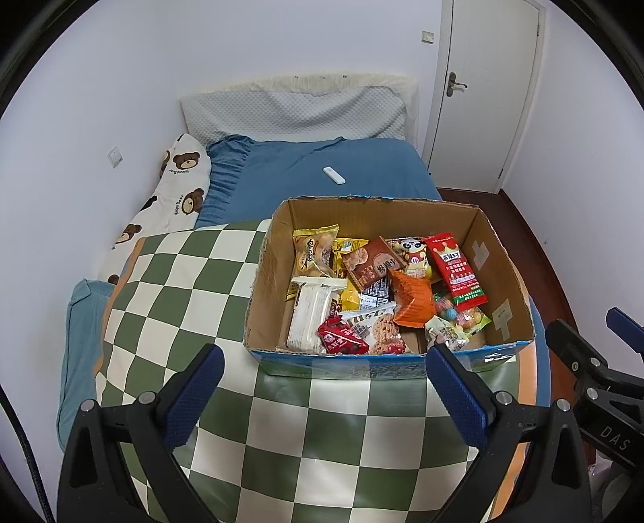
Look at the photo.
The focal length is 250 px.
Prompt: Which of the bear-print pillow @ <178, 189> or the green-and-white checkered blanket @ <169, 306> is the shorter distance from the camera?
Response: green-and-white checkered blanket

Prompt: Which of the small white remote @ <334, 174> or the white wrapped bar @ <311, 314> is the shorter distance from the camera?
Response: white wrapped bar

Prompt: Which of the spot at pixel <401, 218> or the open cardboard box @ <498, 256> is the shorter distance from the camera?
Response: open cardboard box @ <498, 256>

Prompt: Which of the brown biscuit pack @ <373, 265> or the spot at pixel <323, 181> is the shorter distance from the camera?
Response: brown biscuit pack @ <373, 265>

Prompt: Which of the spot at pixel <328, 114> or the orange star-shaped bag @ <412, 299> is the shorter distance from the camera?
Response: orange star-shaped bag @ <412, 299>

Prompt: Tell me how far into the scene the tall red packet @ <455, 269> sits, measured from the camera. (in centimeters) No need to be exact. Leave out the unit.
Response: 34

